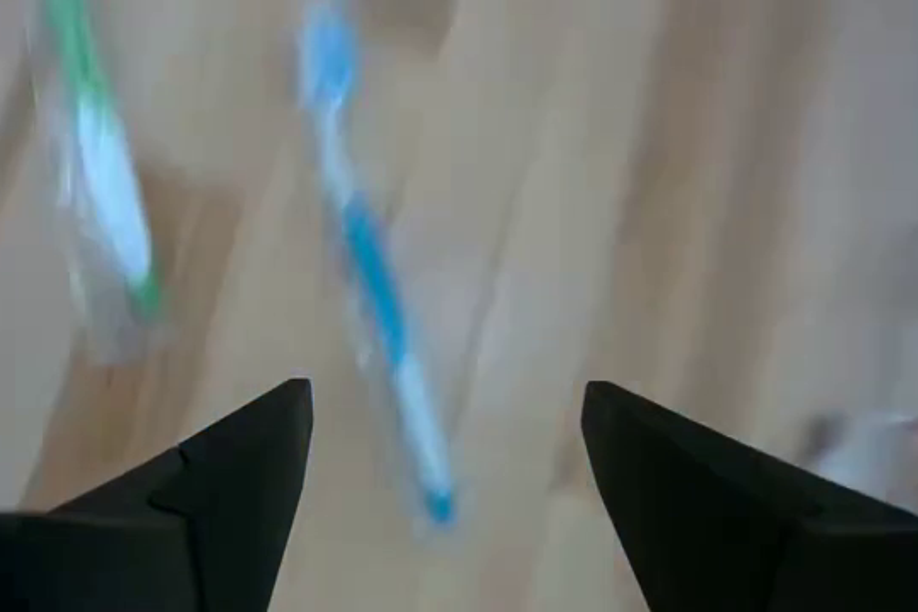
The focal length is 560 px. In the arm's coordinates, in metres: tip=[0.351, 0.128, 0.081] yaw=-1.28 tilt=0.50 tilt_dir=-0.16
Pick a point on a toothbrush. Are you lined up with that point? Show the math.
Toothbrush: at (107, 169)
Spot straight below the gripper: (364, 382)
Offset right in the image ~ -0.085 m
Offset up in the image ~ 0.067 m
Image right, in the arm's axes = (cos(yaw), sin(yaw)) = (cos(-1.28), sin(-1.28)) = (0.287, -0.958)
Image up, in the arm's axes = (-sin(yaw), cos(yaw)) = (0.958, 0.287)
Move = offset right * image right + offset up * image up = -0.085 * (0.287, -0.958) + 0.067 * (0.958, 0.287) = (0.040, 0.101) m
Goal = tip + move = (0.351, 0.128) + (0.040, 0.101) = (0.391, 0.229) m
Distance to move = sqrt(0.040**2 + 0.101**2) = 0.109 m
Lined up (within 0.02 m)? 0.109 >= 0.02, so no
